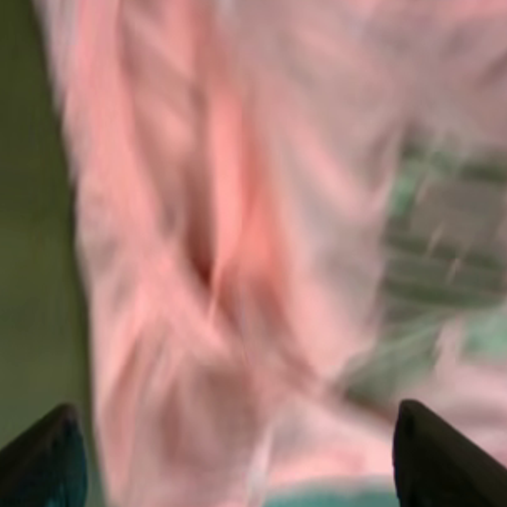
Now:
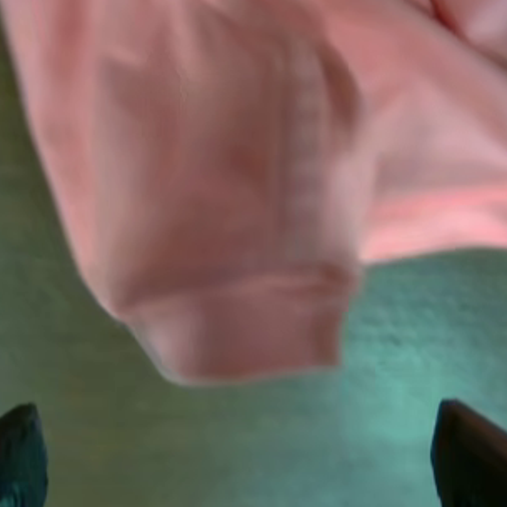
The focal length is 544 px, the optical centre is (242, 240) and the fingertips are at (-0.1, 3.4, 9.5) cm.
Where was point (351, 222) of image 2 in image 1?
[258, 482]
